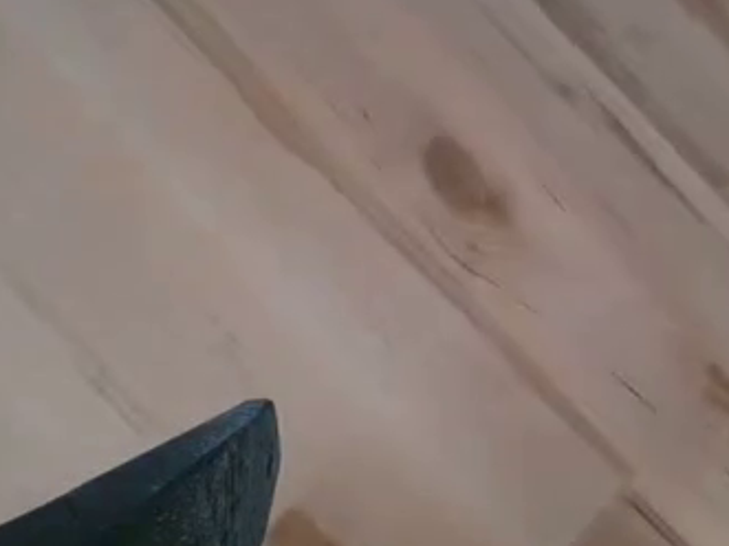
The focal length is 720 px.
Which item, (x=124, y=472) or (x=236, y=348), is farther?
(x=236, y=348)

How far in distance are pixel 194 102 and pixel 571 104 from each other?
11.6cm

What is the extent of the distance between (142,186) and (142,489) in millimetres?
145

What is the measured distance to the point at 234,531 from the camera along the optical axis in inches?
3.68

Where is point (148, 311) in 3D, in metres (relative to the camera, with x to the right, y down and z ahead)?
(-0.056, 0.011, 0.202)

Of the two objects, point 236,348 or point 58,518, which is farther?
point 236,348

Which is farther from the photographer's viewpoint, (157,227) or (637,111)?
(637,111)

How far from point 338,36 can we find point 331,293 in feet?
0.270

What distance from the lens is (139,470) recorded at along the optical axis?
85 millimetres

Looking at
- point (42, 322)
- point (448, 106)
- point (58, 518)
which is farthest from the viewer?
point (448, 106)

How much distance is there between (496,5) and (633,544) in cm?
17.6

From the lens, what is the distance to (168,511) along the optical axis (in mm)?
79

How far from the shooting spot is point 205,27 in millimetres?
226

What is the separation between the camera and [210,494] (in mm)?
88

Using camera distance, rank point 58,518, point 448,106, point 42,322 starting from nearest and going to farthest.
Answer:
point 58,518, point 42,322, point 448,106

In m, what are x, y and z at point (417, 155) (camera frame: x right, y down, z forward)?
(0.017, -0.036, 0.220)

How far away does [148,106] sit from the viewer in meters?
0.217

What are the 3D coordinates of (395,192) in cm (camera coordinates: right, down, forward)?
(1.0, -2.4, 21.7)

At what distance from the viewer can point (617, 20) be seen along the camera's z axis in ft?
0.789

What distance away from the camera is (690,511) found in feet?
0.647

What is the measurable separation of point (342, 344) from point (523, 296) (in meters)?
0.055

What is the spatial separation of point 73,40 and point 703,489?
225 mm

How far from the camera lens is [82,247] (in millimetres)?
205
